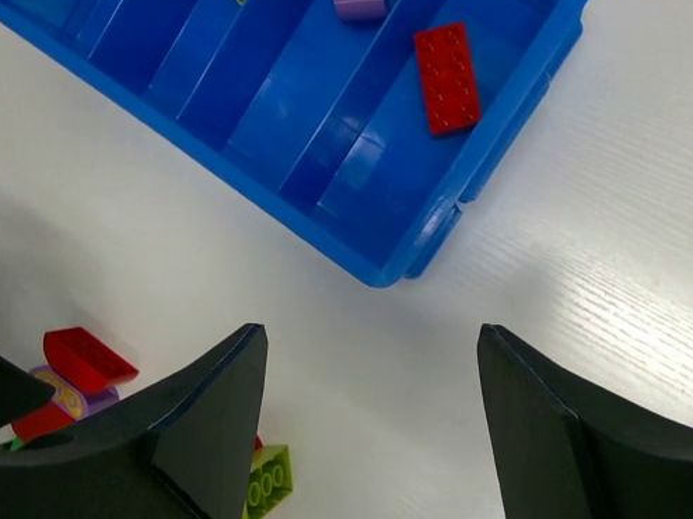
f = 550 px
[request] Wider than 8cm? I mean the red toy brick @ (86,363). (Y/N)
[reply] N
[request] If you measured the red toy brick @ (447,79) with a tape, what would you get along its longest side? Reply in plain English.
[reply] around 6.3cm
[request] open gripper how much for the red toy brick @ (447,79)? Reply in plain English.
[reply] Best guess: 3.0cm.
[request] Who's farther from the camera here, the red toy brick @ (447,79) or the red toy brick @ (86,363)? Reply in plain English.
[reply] That would be the red toy brick @ (86,363).
